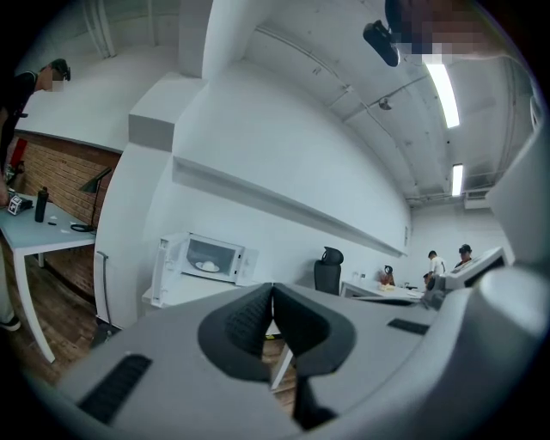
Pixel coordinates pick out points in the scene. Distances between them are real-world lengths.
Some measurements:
* **range the spot at (270, 199) to the spot at (342, 257):** 1.0 m
* **depth to the spot at (241, 144):** 0.9 m
* **the spot at (384, 195) / the spot at (241, 144) distance:** 2.5 m
